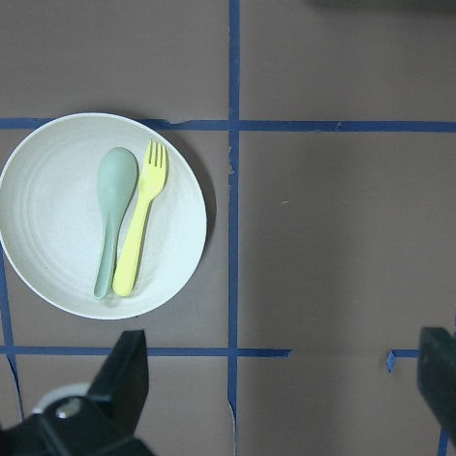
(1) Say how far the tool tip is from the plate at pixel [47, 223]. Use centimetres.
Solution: That's about 36.0 centimetres.
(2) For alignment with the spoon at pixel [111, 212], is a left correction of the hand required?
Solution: yes
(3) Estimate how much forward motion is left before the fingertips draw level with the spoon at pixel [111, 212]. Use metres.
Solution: 0.279 metres along the approach axis.
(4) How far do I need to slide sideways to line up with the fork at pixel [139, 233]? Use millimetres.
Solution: I'd say 125 millimetres to the left.
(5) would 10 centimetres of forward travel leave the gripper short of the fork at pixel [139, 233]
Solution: yes
